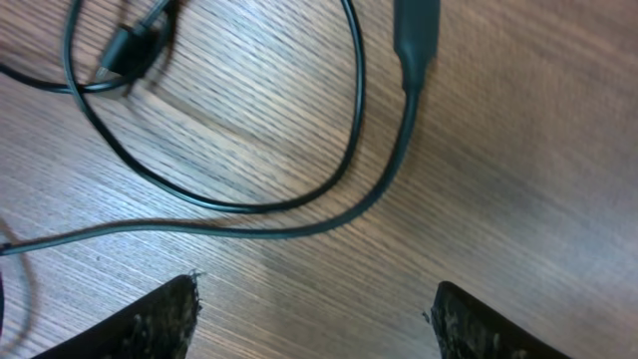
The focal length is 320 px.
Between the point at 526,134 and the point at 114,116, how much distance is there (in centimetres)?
17.1

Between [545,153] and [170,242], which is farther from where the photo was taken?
[170,242]

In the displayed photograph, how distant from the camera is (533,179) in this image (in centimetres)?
13.2

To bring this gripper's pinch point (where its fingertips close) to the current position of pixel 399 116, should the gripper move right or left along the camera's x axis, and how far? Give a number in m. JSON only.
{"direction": "right", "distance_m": 0.033}

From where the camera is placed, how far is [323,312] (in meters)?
0.157

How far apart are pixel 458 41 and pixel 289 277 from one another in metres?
0.123

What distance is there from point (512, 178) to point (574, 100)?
3.6 centimetres

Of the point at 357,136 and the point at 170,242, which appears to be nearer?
the point at 357,136

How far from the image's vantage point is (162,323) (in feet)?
0.249

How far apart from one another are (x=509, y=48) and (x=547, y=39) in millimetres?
13

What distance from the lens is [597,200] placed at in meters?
0.133

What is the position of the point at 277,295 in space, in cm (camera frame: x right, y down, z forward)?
(-2.0, 5.6, 15.6)

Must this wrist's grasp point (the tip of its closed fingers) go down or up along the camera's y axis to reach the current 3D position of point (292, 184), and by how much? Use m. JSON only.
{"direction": "up", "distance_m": 0.032}

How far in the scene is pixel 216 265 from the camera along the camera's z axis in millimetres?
154

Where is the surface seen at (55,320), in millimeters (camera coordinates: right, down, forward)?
(-140, 74, 169)

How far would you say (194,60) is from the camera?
0.128m

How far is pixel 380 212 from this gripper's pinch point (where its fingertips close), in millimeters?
57

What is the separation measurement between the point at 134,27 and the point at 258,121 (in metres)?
0.059

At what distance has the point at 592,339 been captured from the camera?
0.497 feet

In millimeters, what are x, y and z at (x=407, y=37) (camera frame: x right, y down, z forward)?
(31, -51, 114)

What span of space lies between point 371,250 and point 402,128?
5.6 centimetres

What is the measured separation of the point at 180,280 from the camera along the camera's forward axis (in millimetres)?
86

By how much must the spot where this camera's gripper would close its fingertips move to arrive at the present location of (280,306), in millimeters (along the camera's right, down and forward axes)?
(-18, 28, 63)

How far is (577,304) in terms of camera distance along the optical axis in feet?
0.482

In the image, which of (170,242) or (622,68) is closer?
(622,68)
